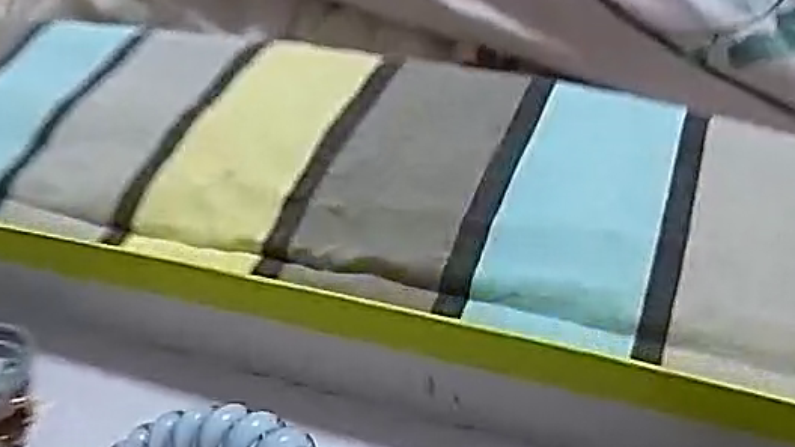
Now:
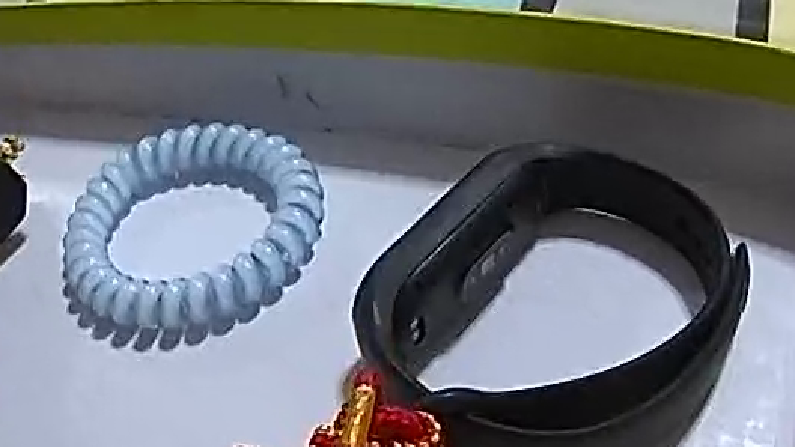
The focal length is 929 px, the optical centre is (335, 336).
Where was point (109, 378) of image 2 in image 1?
out of view
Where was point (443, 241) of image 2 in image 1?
out of view
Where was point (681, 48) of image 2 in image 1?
out of view
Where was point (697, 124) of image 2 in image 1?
out of view
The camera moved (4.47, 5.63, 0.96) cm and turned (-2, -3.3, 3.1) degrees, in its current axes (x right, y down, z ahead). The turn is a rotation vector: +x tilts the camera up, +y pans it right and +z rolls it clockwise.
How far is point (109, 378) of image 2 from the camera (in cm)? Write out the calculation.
In image 1: out of view, so can't triangulate
Depth by eye ≈ 17.1 cm
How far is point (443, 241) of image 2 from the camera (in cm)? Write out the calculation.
In image 1: out of view, so can't triangulate
Depth by eye ≈ 14.9 cm
